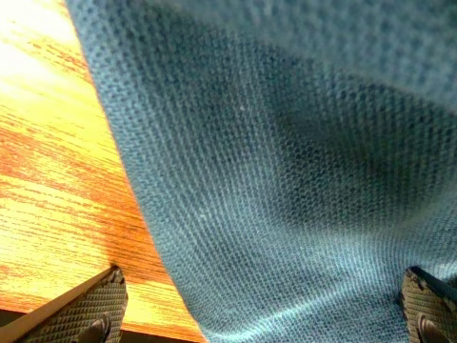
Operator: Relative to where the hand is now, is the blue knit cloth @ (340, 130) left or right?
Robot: right
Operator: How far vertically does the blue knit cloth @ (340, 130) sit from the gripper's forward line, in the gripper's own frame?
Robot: 5.3 cm up
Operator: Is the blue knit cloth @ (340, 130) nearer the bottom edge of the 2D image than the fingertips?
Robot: no
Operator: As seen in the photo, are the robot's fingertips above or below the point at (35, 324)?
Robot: above
